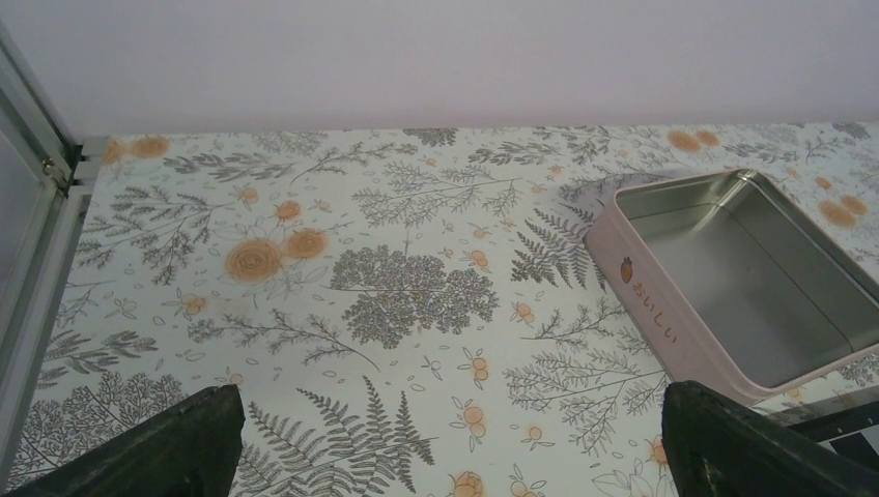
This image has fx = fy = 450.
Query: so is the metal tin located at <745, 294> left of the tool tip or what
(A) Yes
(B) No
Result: (B) No
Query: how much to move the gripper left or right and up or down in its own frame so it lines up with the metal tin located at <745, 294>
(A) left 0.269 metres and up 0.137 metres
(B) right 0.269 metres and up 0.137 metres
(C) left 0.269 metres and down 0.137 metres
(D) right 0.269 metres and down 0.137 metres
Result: (D) right 0.269 metres and down 0.137 metres
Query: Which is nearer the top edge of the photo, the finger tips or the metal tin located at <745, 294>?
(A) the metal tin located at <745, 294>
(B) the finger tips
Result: (A) the metal tin located at <745, 294>
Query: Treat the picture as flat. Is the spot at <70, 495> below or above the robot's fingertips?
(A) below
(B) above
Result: (A) below
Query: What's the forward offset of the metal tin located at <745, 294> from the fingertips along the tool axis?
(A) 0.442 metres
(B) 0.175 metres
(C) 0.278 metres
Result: (C) 0.278 metres
